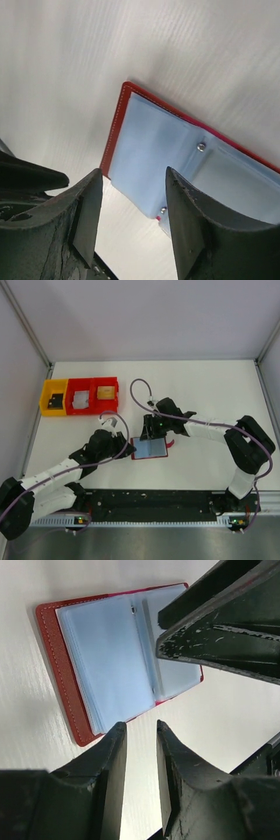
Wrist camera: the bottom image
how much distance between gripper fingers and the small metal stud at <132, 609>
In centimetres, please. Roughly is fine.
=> 11 cm
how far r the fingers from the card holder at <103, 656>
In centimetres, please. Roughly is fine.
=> 7 cm
